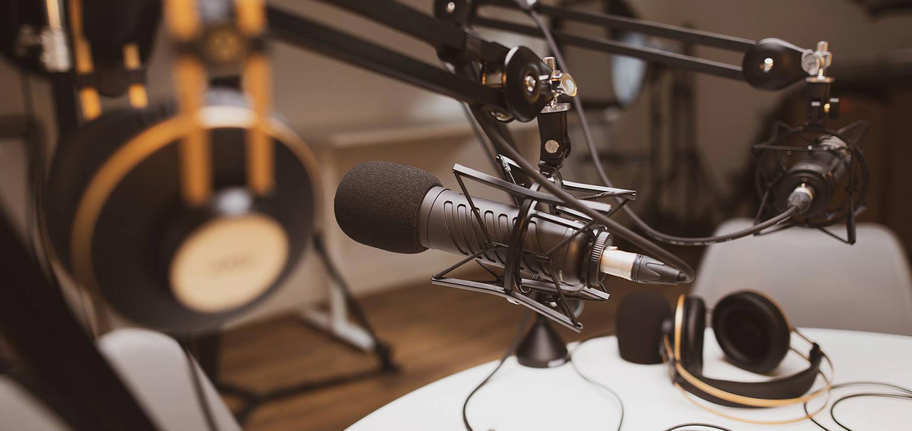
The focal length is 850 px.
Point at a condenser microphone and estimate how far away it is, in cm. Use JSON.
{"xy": [461, 232], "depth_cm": 52.7}
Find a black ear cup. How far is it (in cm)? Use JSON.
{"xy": [168, 223], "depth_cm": 35.4}
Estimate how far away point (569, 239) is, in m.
0.49
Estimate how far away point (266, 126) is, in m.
0.36
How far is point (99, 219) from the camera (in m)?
0.34
